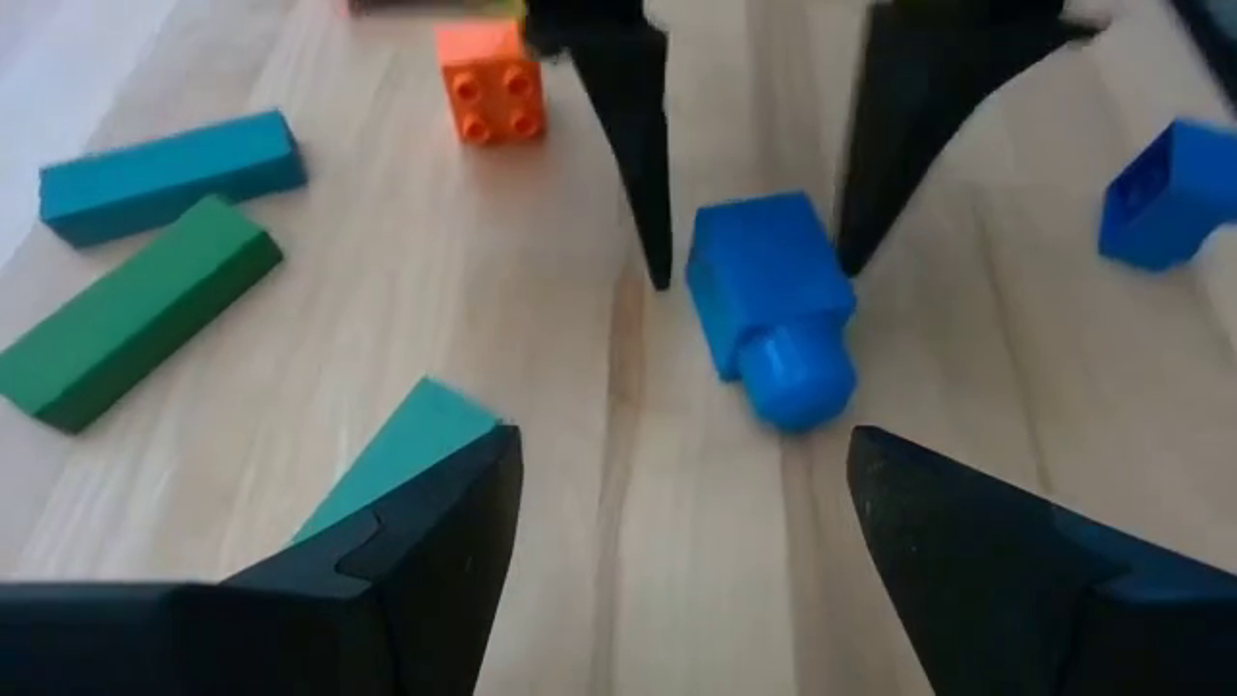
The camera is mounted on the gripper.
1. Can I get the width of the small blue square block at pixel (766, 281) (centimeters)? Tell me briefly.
The true width of the small blue square block at pixel (766, 281) is 3.8 cm.
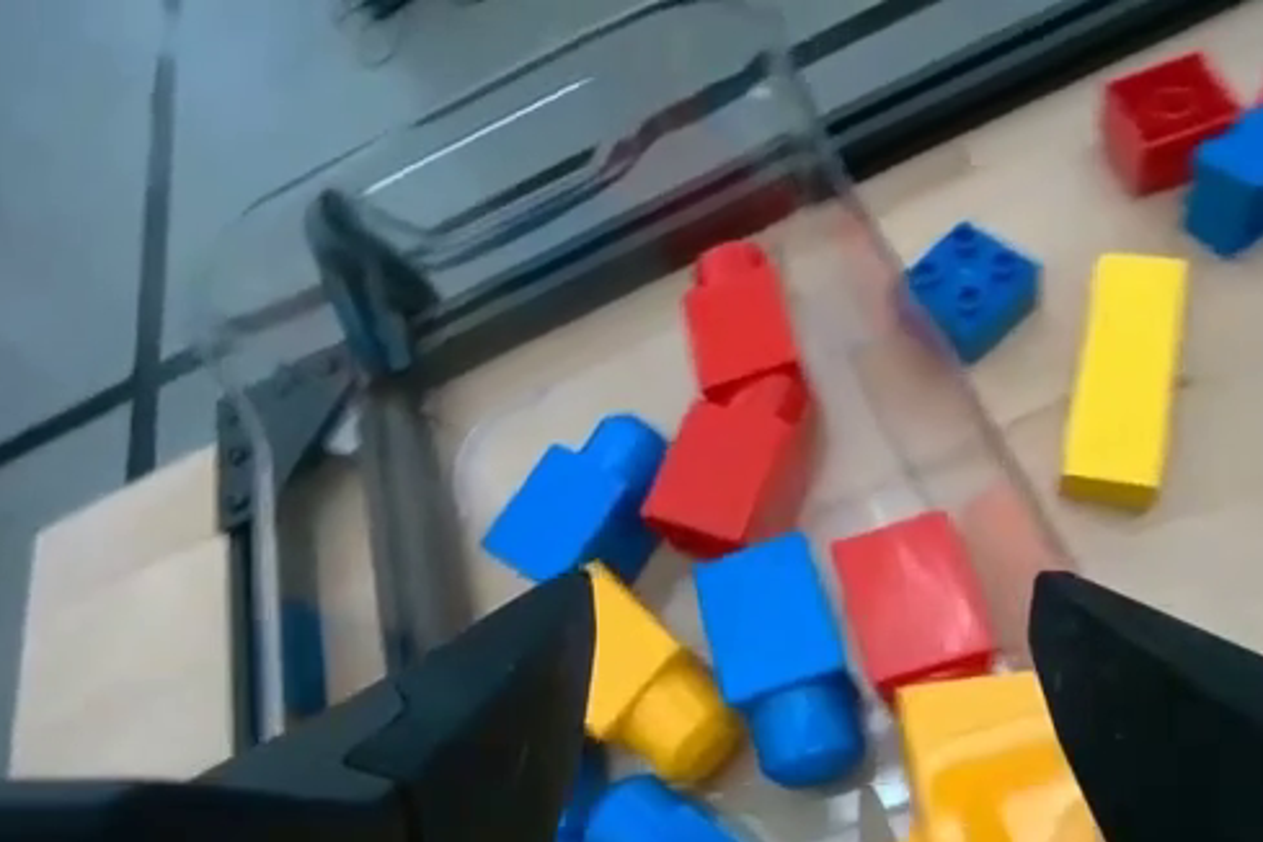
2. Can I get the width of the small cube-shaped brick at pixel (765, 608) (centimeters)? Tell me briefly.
The true width of the small cube-shaped brick at pixel (765, 608) is 3.1 cm.
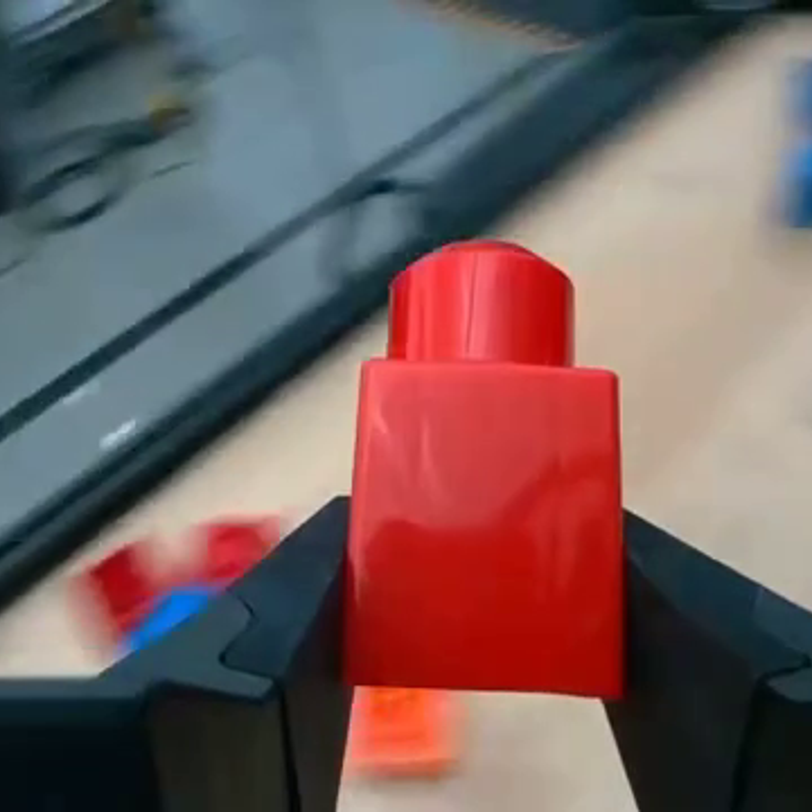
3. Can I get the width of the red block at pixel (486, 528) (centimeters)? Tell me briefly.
The true width of the red block at pixel (486, 528) is 3.1 cm.
